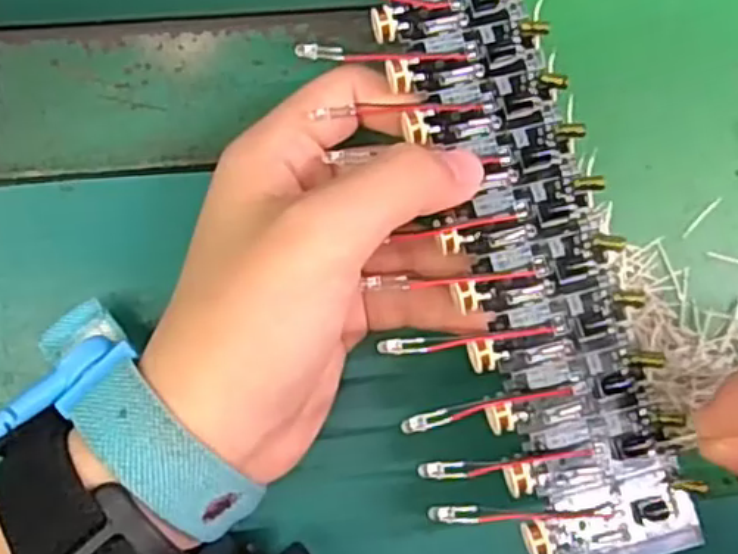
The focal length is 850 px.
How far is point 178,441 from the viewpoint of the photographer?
0.639 ft

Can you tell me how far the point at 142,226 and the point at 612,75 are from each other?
162 millimetres

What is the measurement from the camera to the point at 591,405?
22.4 centimetres

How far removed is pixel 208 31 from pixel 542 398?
6.04 inches

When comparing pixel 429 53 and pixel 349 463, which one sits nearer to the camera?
pixel 429 53

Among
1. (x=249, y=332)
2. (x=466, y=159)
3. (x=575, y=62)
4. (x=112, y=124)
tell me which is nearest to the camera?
(x=249, y=332)

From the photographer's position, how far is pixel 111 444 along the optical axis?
197 mm

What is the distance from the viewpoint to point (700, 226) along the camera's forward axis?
0.923ft

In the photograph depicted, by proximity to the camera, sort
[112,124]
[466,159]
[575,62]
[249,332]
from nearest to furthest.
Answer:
[249,332]
[466,159]
[112,124]
[575,62]

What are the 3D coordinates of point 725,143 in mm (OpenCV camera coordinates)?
(117, -44, 286)

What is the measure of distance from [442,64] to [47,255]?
13.2 centimetres

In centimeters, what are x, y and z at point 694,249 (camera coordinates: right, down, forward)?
(10.4, -0.9, 28.1)

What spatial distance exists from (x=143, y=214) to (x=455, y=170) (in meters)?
0.103

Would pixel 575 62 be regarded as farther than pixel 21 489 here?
Yes

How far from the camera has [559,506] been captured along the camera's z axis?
0.218 metres

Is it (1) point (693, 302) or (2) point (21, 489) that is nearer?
(2) point (21, 489)

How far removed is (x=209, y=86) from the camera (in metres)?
0.267

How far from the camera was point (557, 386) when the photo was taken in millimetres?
223

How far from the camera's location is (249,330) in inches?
7.54

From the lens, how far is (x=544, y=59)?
0.780ft

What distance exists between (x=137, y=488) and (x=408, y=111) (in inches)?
4.65

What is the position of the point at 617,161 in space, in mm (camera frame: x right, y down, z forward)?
(82, -38, 285)

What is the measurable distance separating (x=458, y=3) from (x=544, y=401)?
0.366 ft
